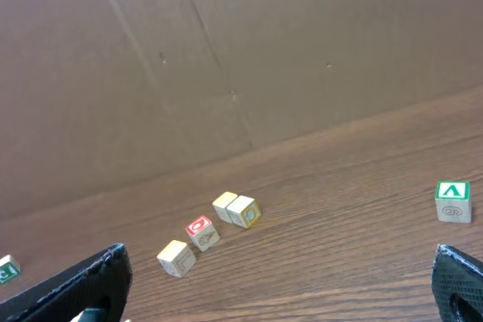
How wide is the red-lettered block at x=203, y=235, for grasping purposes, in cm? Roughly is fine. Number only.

3

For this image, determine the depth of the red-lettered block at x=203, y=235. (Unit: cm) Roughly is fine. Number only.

41

